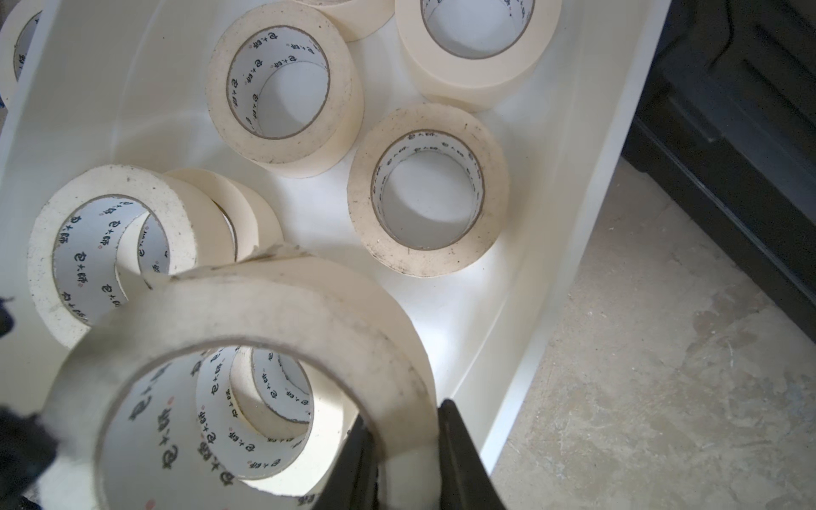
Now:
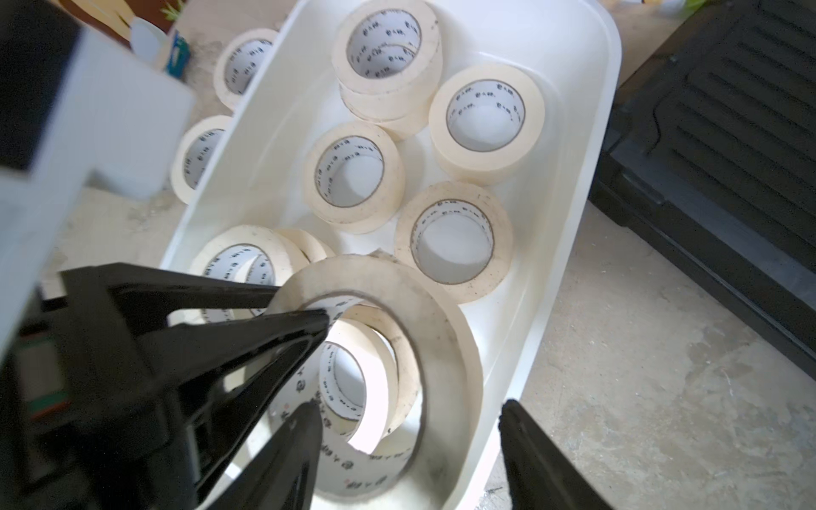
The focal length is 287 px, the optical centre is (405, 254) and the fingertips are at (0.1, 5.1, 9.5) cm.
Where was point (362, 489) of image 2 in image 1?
out of view
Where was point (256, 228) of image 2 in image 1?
[131, 171]
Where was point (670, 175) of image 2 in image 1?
[736, 99]
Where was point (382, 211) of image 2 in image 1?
[330, 145]
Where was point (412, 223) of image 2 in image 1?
[372, 164]
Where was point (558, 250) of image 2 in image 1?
[580, 216]
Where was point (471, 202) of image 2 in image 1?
[455, 134]
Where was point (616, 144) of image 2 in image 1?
[669, 50]
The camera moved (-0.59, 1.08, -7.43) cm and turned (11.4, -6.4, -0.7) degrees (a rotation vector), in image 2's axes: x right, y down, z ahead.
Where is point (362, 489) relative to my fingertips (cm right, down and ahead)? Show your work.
Same point in image 1: out of view, so can't triangulate
Estimated depth ≈ 11.9 cm
Right of the camera ≈ -1.8 cm
Down from the camera ≈ 9.1 cm
From the fingertips = (right, down, depth) − fingertips = (-1.8, 9.1, 11.9) − (0.1, 5.1, 9.5) = (-1.9, 4.0, 2.4) cm
Between the fingers? no
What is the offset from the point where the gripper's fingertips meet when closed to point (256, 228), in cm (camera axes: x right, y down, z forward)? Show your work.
Same point in image 1: (131, 171)
Lens distortion: small
Corrected for the turn = (131, 171) rotated by (-11.4, 6.4, 0.7) degrees = (195, 232)
Parallax in x = 195 − 256 = -61 px
Pixels from centre = 195 − 405 = -210 px
Depth = (focal length × move right − pixels from centre × move ahead) / parallax = (287 × (-0.59) − (-210) × (-7.43)) / (-61) = (-169.33 − 1560.3) / (-61) = -1729.63 / (-61) = 28.4 cm
Right of the camera ≈ -14.9 cm
Down from the camera ≈ -2.4 cm
From the fingertips = (right, down, depth) − fingertips = (-14.9, -2.4, 28.4) − (0.1, 5.1, 9.5) = (-15.0, -7.5, 18.9) cm
Between the fingers? no
